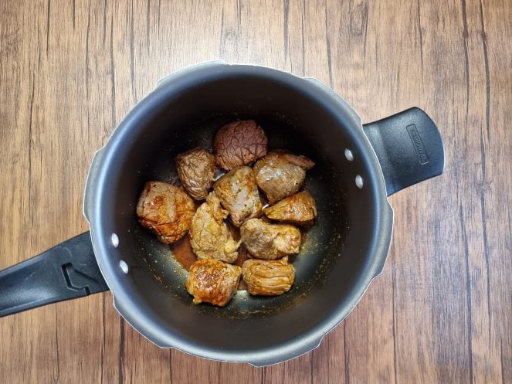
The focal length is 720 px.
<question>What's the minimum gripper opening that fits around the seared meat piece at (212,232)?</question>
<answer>34 mm</answer>
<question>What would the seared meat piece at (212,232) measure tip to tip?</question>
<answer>55 mm</answer>
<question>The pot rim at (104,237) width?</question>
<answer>213 mm</answer>
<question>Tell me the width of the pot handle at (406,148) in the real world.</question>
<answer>52 mm</answer>
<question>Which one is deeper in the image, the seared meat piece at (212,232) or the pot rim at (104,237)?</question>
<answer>the seared meat piece</answer>
